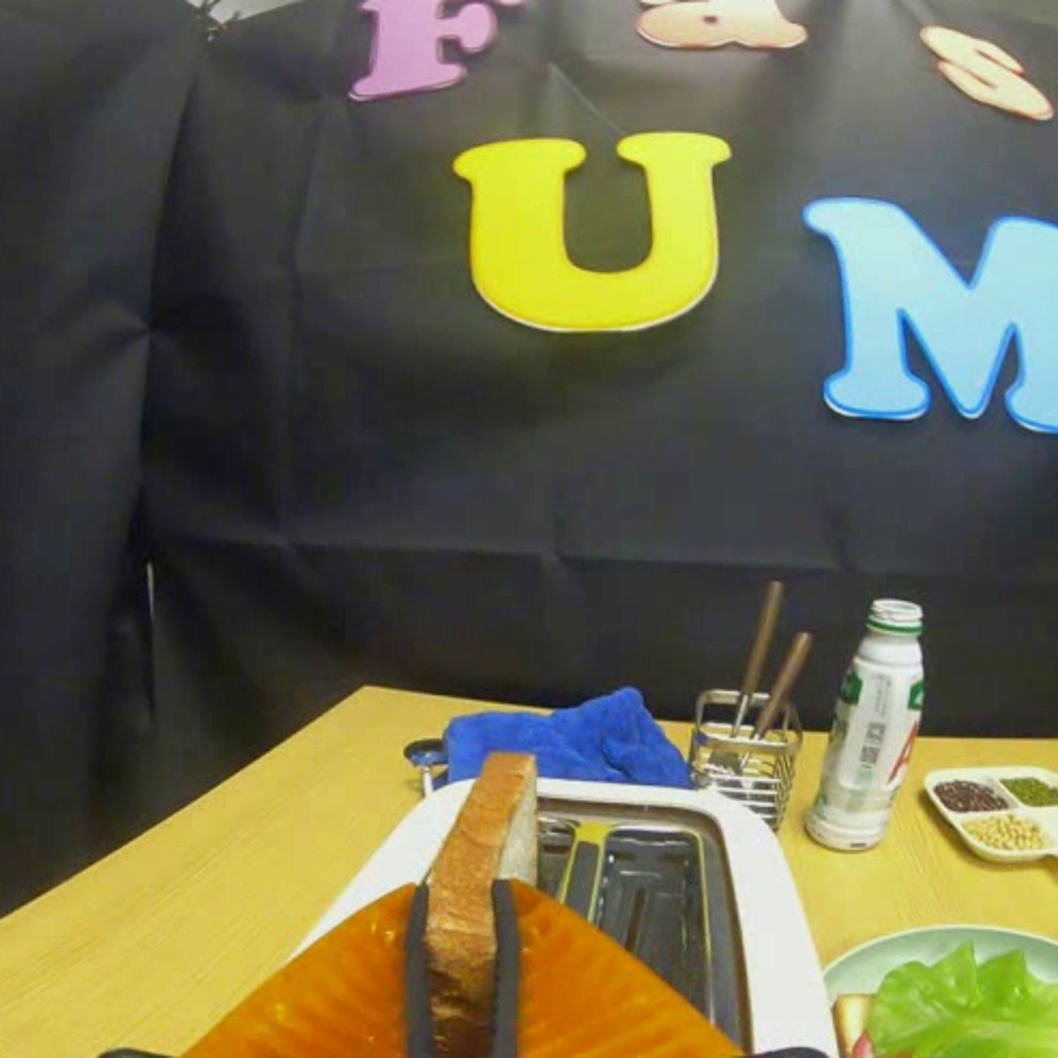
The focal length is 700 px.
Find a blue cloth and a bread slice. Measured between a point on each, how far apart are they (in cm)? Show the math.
Blue cloth: pixel (595, 743), depth ≈ 50.4 cm
Bread slice: pixel (462, 941), depth ≈ 11.3 cm
Offset in the image plane ≈ 10.1 cm
Depth offset = 50.4 − 11.3 = 39.1 cm
Total distance = √(offset in the image plane² + depth offset²) = √(10.1² + 39.1²) = 40.4 cm
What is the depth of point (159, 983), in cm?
30.4
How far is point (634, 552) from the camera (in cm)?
72.2
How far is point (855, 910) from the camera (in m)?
0.371
